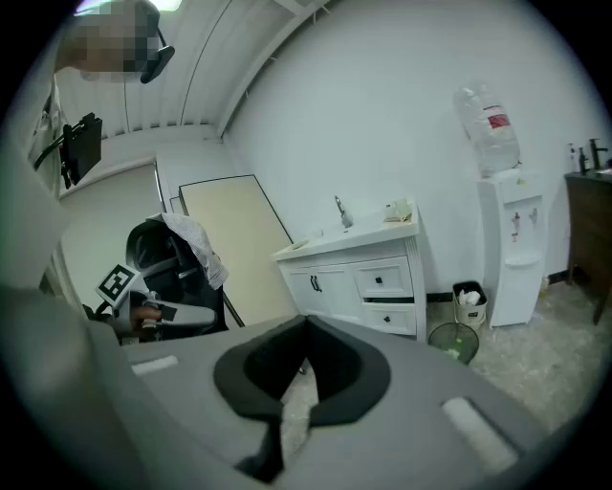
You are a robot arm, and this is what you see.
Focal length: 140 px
Q1. Tell me how far into the scene the point at (381, 168) sits, measured from the camera.
A1. Approximately 0.85 m.

Q2. What's the distance from my viewpoint to the point at (215, 195)?
A2. Approximately 1.33 m.

Q3. depth from camera for the point at (351, 149)
A3. Approximately 0.91 m.

